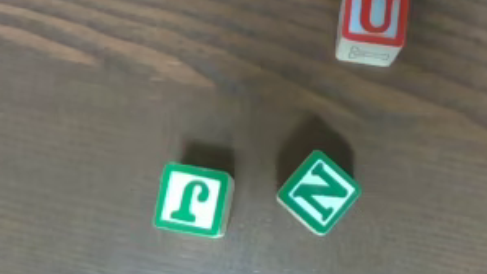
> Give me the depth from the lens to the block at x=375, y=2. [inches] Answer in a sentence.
The camera sees the block at x=375, y=2 at a depth of 9.9in.
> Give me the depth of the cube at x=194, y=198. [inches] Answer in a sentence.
The camera sees the cube at x=194, y=198 at a depth of 9.4in.
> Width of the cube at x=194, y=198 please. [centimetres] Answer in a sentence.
The span of the cube at x=194, y=198 from edge to edge is 3.1cm.
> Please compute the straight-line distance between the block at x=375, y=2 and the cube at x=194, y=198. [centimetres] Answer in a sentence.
As the crow flies, the block at x=375, y=2 to the cube at x=194, y=198 is 12.5cm.
